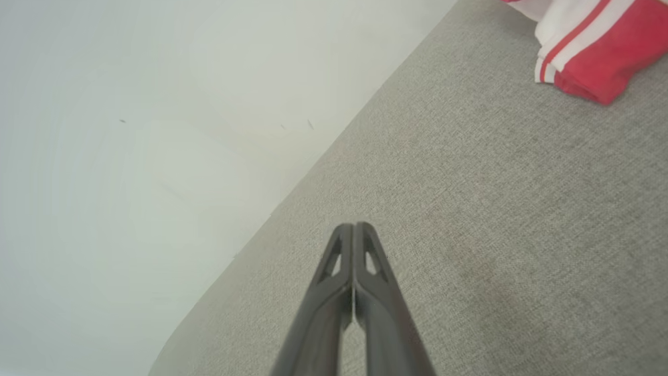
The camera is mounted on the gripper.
[request] Point (646, 281) closer than 6.9 inches to the lens? (Y/N)
[reply] Y.
[request] Which is nearer in depth, point (298, 271) or point (612, 35)?
[reply] point (612, 35)
[request] Which of point (494, 278) and point (493, 49) is at the greater distance from the camera?
[reply] point (493, 49)
[request] point (636, 96) or point (150, 240) nearer to camera
[reply] point (636, 96)
[request] I'm wondering how far point (646, 281) is from point (493, 49). Use inches. Number only.
[reply] 7.8
